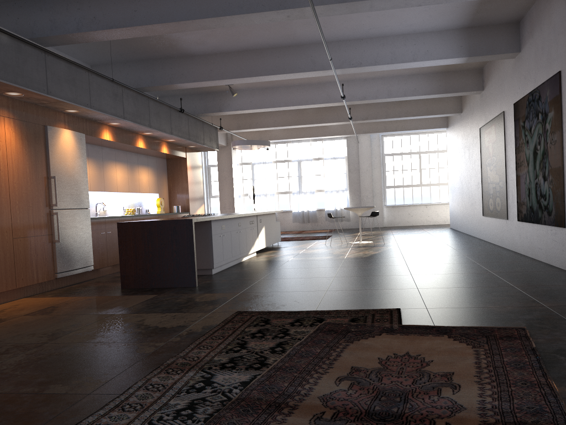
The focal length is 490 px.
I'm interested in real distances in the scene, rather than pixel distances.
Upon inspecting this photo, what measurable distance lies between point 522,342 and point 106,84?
7332mm

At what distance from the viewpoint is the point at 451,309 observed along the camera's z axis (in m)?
4.72

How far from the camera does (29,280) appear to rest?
22.2 ft

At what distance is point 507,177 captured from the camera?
31.1ft

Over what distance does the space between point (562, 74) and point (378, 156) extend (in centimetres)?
1347

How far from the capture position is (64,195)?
7513mm

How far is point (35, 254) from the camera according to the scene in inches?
272

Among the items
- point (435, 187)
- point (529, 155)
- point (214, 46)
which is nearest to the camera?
point (529, 155)

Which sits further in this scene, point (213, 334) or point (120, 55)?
point (120, 55)

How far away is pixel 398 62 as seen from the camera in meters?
8.61

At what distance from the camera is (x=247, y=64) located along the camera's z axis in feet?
29.6

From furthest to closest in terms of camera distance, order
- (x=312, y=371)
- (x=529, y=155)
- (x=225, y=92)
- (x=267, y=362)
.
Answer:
(x=225, y=92) > (x=529, y=155) > (x=267, y=362) > (x=312, y=371)

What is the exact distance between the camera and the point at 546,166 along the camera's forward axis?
23.9ft

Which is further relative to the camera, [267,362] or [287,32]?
[287,32]

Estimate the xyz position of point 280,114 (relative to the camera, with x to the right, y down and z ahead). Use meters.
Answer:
(-0.71, -3.29, 14.82)

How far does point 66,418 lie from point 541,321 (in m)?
3.59

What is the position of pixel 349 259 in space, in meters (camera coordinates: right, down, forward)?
(0.87, 0.68, 9.31)

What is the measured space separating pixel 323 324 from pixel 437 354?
121 centimetres

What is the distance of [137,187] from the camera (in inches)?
436

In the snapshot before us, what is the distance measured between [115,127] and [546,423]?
28.9 feet

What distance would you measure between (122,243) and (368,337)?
4525 mm

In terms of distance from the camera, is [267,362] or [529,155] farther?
[529,155]

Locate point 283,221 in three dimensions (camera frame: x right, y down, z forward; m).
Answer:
(-0.87, -0.07, 20.65)
